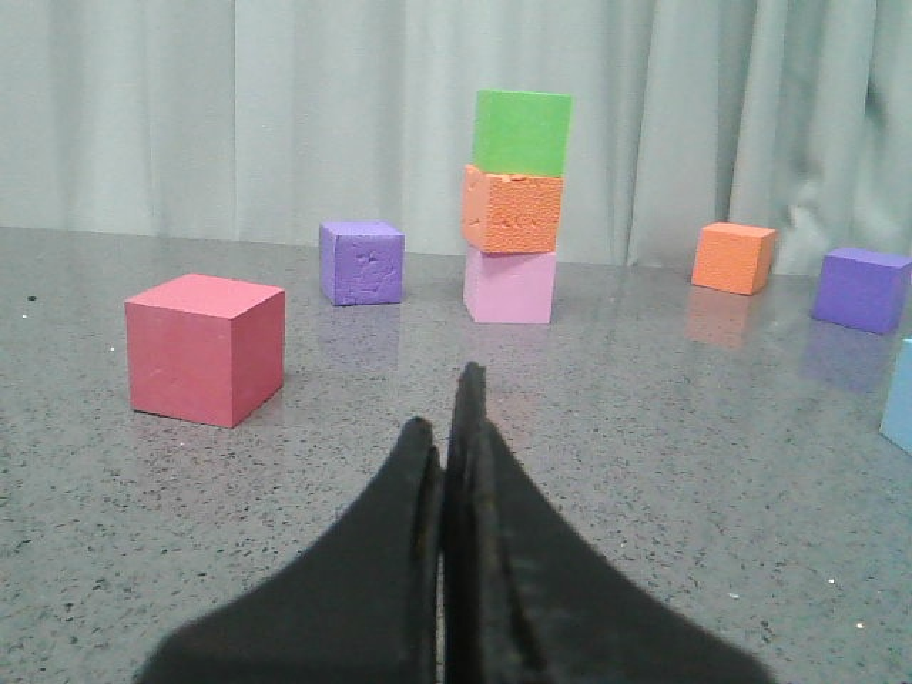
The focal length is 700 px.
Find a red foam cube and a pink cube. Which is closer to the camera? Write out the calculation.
Red foam cube: pixel (204, 349), depth ≈ 35.3 cm
Pink cube: pixel (509, 285), depth ≈ 55.3 cm
Compare the depths: 35.3 < 55.3
Closer to the camera: red foam cube
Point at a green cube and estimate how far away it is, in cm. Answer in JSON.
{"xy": [523, 131], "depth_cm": 51.8}
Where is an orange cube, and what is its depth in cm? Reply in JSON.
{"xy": [512, 210], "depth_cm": 52.8}
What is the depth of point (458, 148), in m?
0.768
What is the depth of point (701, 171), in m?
0.766
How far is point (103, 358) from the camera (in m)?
0.440
